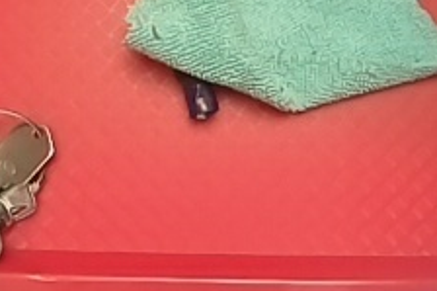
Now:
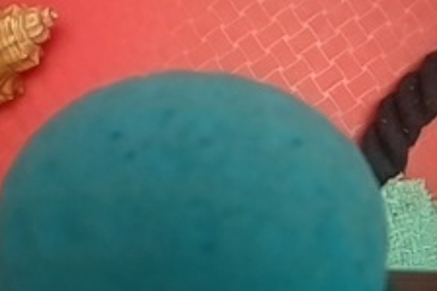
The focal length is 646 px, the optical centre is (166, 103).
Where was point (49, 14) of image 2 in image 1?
out of view
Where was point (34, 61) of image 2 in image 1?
out of view
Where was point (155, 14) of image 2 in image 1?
out of view
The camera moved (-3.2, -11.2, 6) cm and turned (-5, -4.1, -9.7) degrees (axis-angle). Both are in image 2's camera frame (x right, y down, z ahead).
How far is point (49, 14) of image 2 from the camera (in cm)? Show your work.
Same point in image 1: out of view, so can't triangulate
Estimated depth ≈ 22.5 cm
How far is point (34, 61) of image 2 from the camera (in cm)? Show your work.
Same point in image 1: out of view, so can't triangulate
Estimated depth ≈ 22.8 cm
